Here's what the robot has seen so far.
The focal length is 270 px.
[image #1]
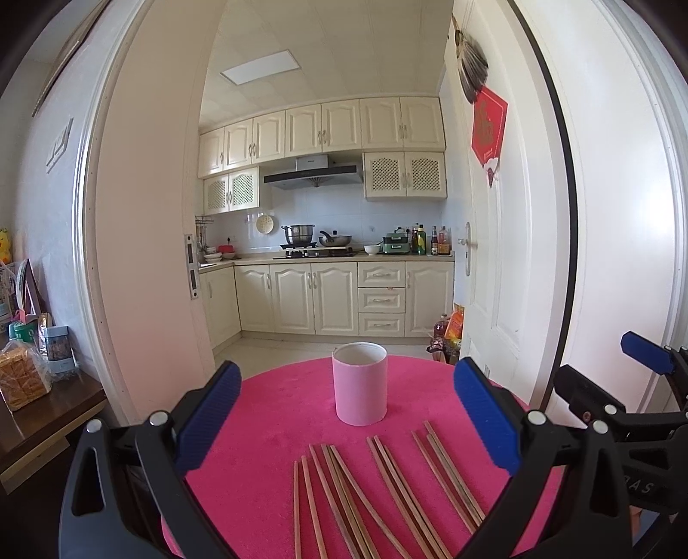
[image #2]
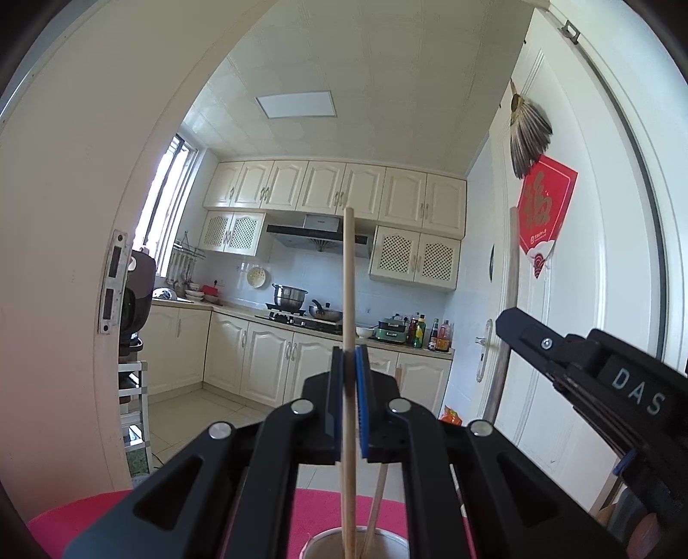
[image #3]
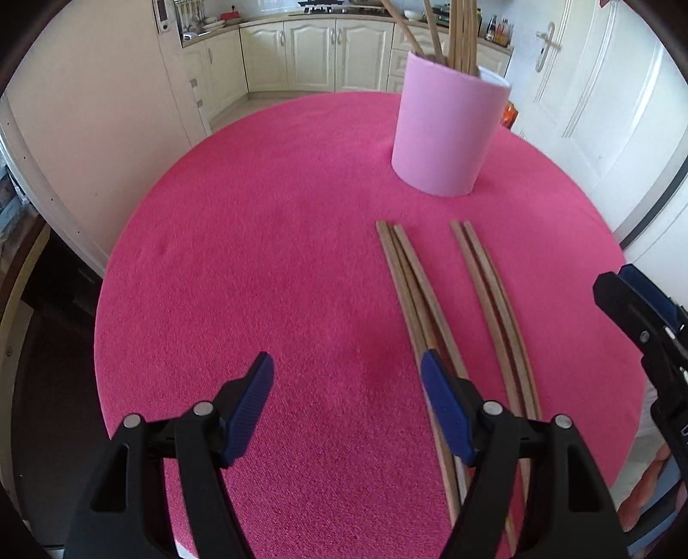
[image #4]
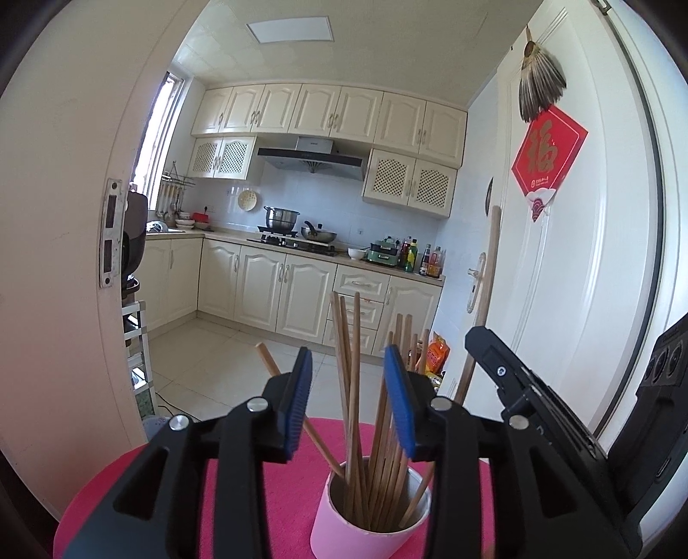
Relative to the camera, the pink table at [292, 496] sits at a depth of 0.22 meters.
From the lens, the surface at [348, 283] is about 2.02 meters away.
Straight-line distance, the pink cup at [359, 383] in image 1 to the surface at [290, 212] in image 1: 2.66 meters.
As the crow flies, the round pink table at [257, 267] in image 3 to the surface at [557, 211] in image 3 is 0.30 meters.
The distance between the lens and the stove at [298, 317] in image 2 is 2.19 meters.
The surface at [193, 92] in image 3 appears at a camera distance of 0.29 meters.
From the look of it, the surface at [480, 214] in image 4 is 1.40 meters from the camera.
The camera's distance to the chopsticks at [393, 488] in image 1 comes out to 0.24 meters.
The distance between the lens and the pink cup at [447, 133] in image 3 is 0.16 meters.
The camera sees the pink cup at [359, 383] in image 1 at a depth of 0.35 meters.
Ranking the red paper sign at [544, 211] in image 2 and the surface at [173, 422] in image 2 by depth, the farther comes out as the surface at [173, 422] in image 2.
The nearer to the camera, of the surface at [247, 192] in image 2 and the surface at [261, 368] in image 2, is the surface at [261, 368] in image 2.
